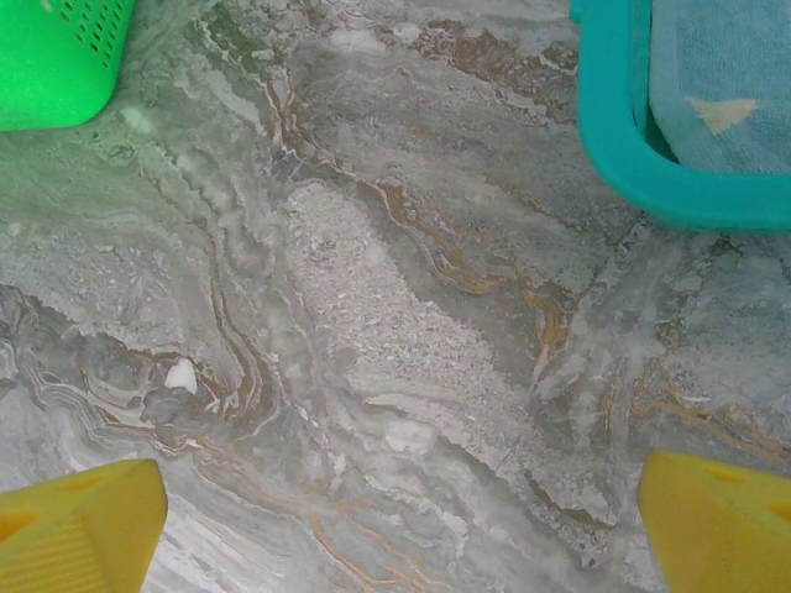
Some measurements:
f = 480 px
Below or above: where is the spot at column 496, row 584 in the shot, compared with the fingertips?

below

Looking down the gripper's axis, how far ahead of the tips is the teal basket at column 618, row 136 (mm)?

63mm

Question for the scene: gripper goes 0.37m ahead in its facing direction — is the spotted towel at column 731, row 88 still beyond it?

no

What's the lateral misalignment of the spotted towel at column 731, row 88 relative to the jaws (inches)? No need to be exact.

right 6in

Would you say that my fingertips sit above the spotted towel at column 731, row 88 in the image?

no

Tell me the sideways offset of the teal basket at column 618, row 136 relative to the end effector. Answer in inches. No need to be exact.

right 2in

